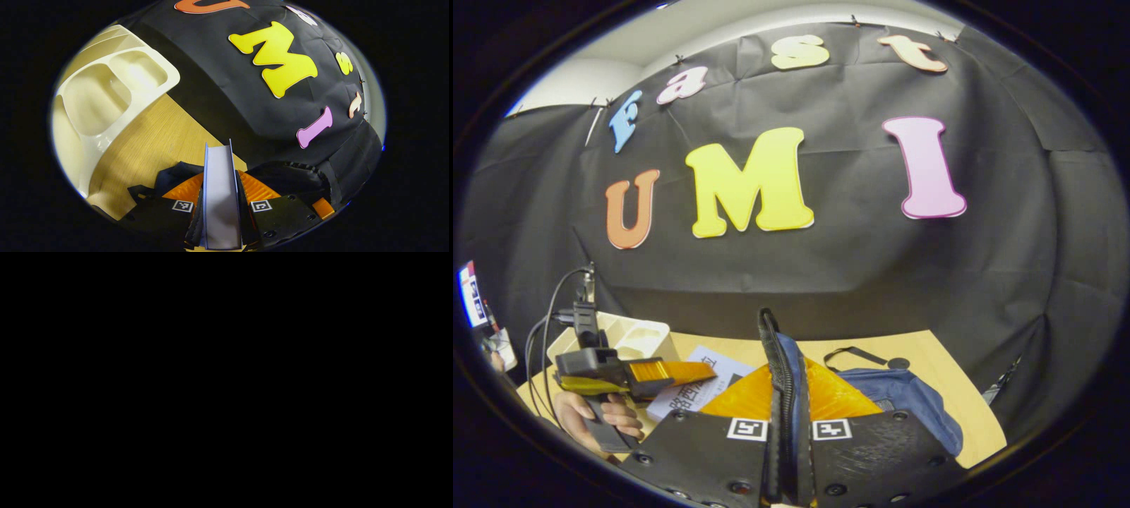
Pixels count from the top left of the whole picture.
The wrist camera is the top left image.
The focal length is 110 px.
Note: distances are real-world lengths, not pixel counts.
The estimated distance from point [172, 58] to point [214, 112] is 290 mm.
The range from the camera to point [241, 194] is 88 mm.
The estimated distance from point [159, 169] to point [141, 180] is 62 mm.
In this image, the depth of point [214, 112] is roughly 439 mm.
